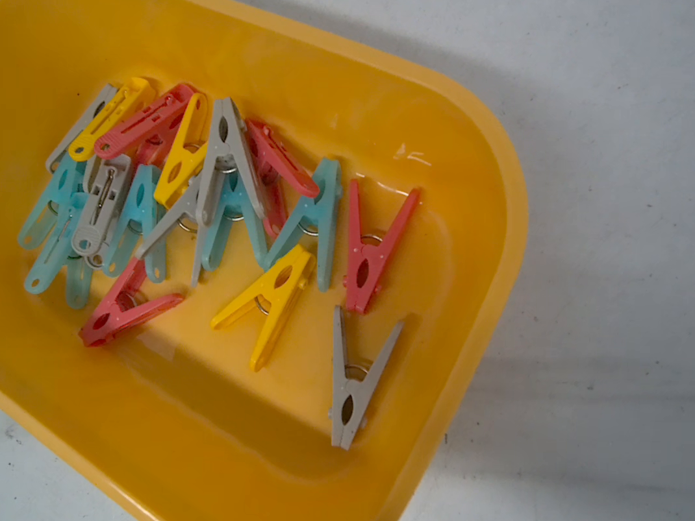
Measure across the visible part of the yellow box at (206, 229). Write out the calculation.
Actual size ≈ 16.7 cm
Edge pixels: (90, 479), (302, 25)
Size in the image = √((302 - 90)² + (479 - 25)²) = 501 px
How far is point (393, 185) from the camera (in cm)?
20.0
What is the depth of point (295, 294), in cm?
20.2
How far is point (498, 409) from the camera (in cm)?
18.2
